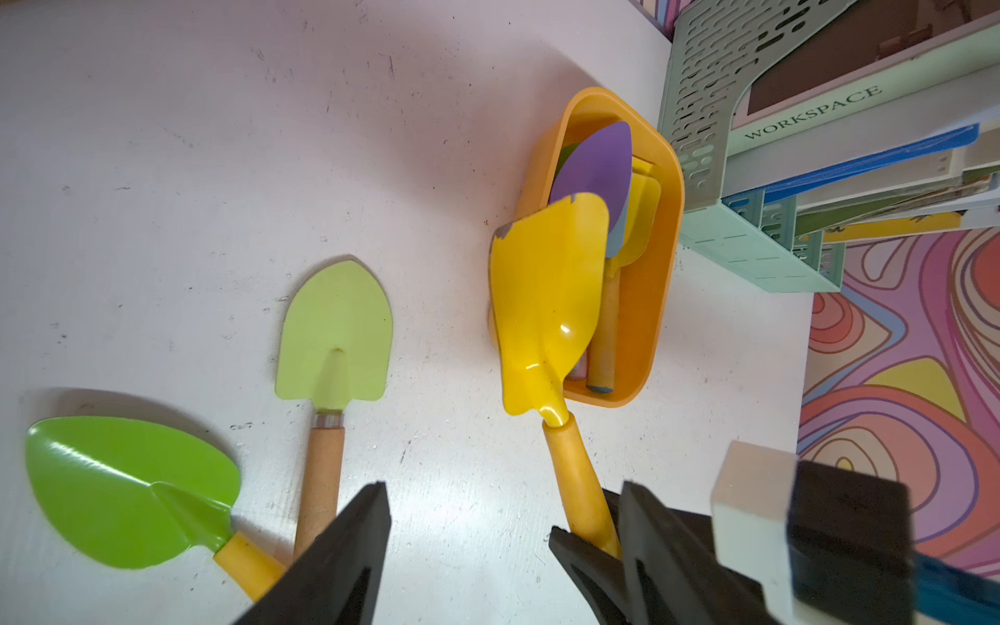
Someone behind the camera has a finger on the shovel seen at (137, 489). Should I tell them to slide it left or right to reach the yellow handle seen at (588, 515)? Right
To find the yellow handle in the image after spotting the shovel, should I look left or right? Right
